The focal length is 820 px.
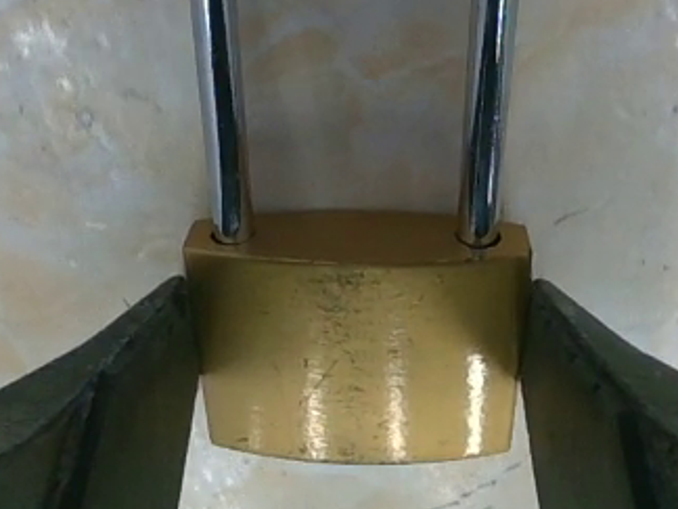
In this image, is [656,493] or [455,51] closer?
[656,493]

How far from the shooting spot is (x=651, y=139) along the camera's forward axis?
0.435 feet

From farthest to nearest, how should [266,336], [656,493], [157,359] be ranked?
[266,336] > [157,359] > [656,493]

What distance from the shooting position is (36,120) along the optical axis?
0.441ft

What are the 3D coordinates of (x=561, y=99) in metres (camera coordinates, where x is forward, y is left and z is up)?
(0.129, -0.036, 0.025)

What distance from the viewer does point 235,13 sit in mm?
121

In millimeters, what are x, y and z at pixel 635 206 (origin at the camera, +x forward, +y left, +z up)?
(140, -51, 8)

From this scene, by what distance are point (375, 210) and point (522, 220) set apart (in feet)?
0.08

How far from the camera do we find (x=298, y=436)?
149mm

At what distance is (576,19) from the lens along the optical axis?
0.12 m

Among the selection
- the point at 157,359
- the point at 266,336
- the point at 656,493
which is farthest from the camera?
the point at 266,336

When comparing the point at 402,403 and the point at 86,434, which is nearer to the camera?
the point at 86,434

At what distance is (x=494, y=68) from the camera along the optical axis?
0.12m

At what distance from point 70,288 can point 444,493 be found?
92 mm

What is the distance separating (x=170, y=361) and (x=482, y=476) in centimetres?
8.4

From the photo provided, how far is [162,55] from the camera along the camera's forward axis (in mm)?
127

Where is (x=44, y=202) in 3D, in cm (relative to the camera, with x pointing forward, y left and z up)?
(14.3, 5.1, 0.9)

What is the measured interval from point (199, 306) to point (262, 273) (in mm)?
14

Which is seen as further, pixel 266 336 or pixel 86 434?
pixel 266 336

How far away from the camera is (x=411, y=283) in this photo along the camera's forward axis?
0.13 m

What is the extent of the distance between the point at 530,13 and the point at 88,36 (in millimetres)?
68

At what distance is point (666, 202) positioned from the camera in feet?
0.46
